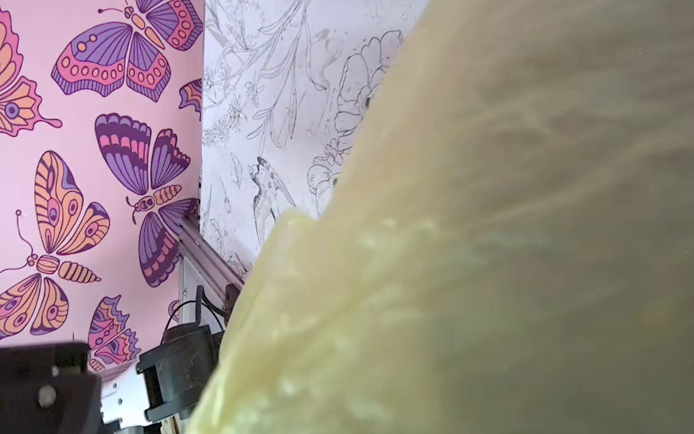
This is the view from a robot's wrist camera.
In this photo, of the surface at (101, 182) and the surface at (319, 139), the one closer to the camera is the surface at (319, 139).
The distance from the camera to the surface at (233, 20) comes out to 46.1 centimetres.
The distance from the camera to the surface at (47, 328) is 57.8 centimetres.
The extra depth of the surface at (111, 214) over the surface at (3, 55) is 17.7 centimetres.
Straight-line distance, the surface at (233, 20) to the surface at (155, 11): 18.9 centimetres.
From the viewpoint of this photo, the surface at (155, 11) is 54.0 centimetres away.
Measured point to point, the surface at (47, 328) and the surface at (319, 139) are 59.0 centimetres apart.
